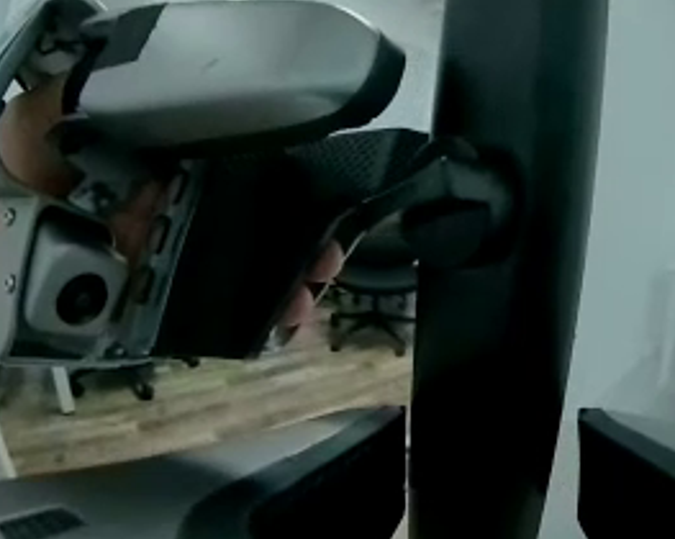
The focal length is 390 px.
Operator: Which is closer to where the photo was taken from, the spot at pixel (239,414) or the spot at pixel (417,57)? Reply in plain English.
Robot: The spot at pixel (239,414) is nearer the lens.
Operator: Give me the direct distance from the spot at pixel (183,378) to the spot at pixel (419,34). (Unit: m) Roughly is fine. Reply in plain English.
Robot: Looks like 3.8 meters.
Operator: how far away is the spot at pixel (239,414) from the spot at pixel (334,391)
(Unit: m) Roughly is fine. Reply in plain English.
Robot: I get 0.5 meters.
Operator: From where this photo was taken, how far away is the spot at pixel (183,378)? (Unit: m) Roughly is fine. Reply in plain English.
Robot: I'd say 2.2 meters.
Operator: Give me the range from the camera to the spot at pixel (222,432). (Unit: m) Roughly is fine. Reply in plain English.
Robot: It's about 1.8 meters away.
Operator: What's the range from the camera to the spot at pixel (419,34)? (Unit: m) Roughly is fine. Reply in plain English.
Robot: Looks like 3.7 meters.
